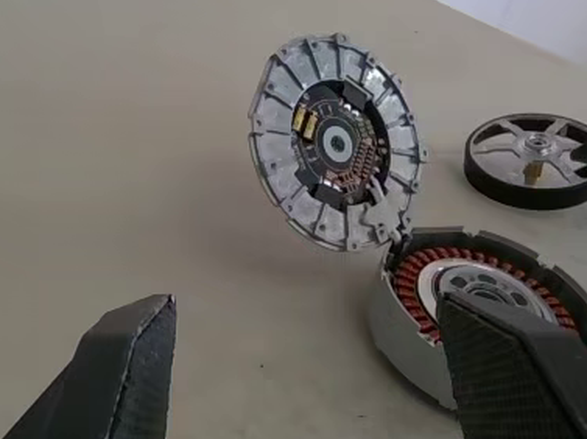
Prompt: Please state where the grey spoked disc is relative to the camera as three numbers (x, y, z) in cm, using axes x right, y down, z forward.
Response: (16.5, -6.0, 36.7)

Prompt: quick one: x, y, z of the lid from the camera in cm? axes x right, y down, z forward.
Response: (4.0, -4.3, 24.9)

